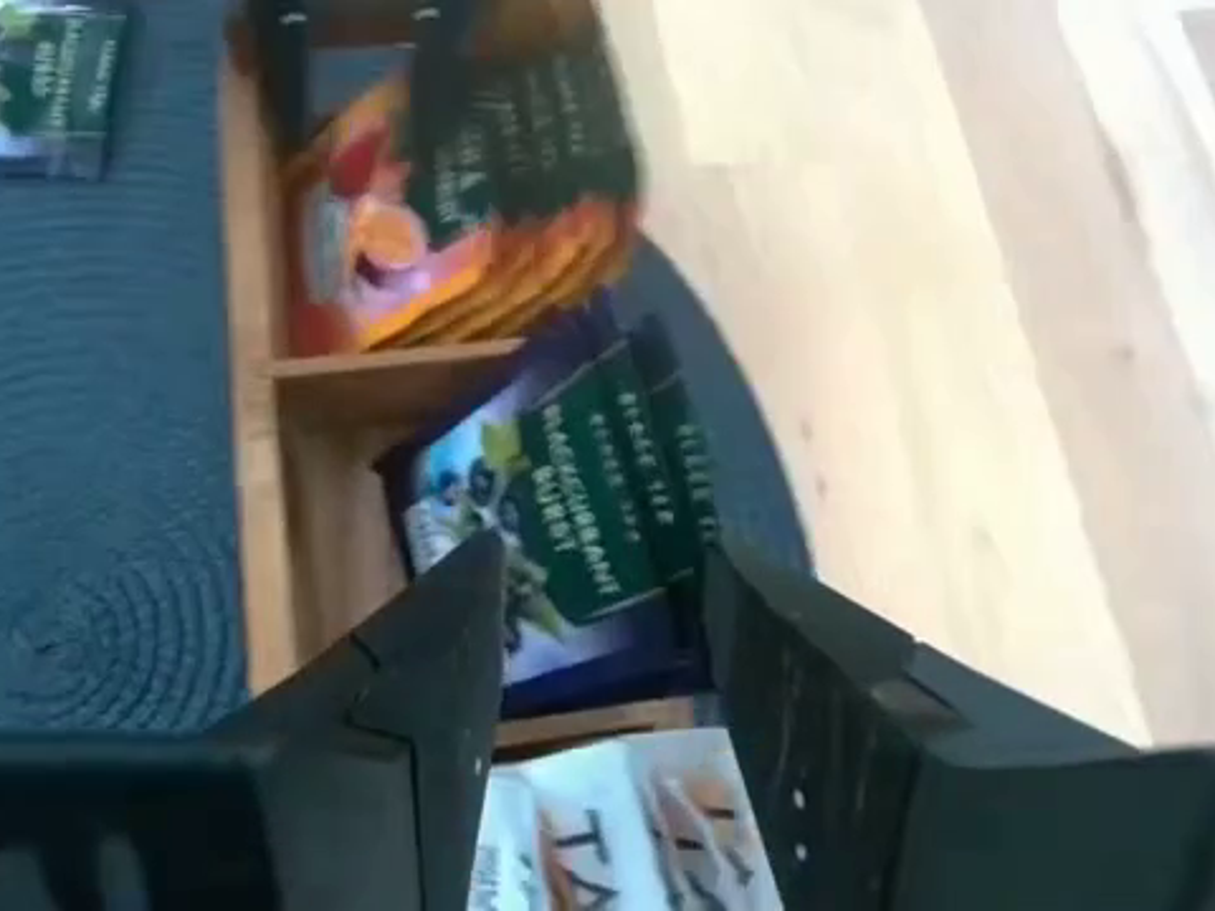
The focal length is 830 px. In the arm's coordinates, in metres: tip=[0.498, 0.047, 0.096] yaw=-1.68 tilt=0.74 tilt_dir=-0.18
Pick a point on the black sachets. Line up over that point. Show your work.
Black sachets: pixel (558, 509)
Going straight down, the gripper lands at: (576, 640)
Offset right in the picture ≈ -0.004 m
Offset up in the picture ≈ 0.024 m
Picture right, in the arm's axes = (cos(yaw), sin(yaw)) = (cos(-1.68), sin(-1.68)) = (-0.109, -0.994)
Picture up, in the arm's axes = (-sin(yaw), cos(yaw)) = (0.994, -0.109)
Move = offset right × picture right + offset up × picture up = -0.004 × (-0.109, -0.994) + 0.024 × (0.994, -0.109) = (0.024, 0.001) m
New position = tip + move = (0.498, 0.047) + (0.024, 0.001) = (0.522, 0.048) m
Distance to move = √(0.024² + 0.001²) = 0.024 m
Lined up before moving (within 0.02 m)? 0.024 ≥ 0.02, so no
